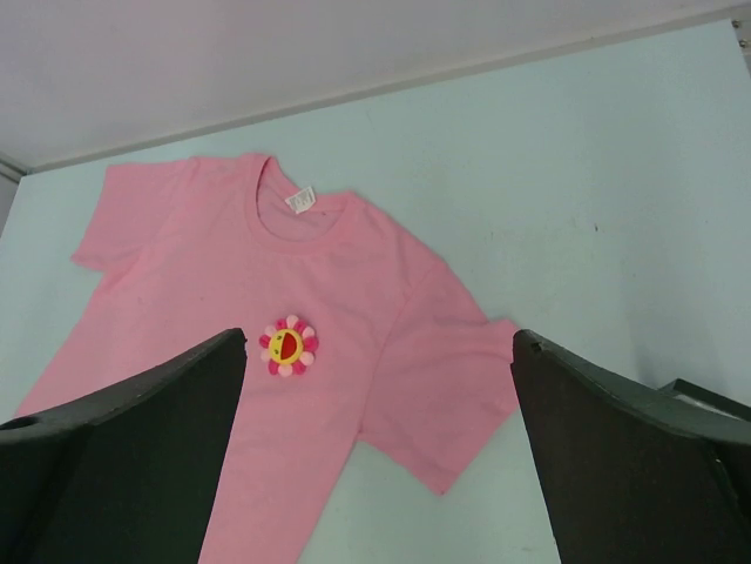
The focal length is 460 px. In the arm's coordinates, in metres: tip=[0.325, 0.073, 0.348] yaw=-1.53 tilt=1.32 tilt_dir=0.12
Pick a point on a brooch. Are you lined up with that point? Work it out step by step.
Brooch: at (290, 346)
Where the gripper would land if lowered vertically: (492, 437)
Error right in the image ≈ -0.215 m
Error up in the image ≈ 0.106 m
Image right, in the arm's axes = (cos(yaw), sin(yaw)) = (cos(-1.53), sin(-1.53)) = (0.041, -0.999)
Image up, in the arm's axes = (-sin(yaw), cos(yaw)) = (0.999, 0.041)
Move = error right × image right + error up × image up = -0.215 × (0.041, -0.999) + 0.106 × (0.999, 0.041) = (0.097, 0.219) m
Goal = tip + move = (0.325, 0.073) + (0.097, 0.219) = (0.422, 0.292) m
Length of the move = √(0.097² + 0.219²) = 0.240 m
Lined up (within 0.02 m)? 0.240 ≥ 0.02, so no
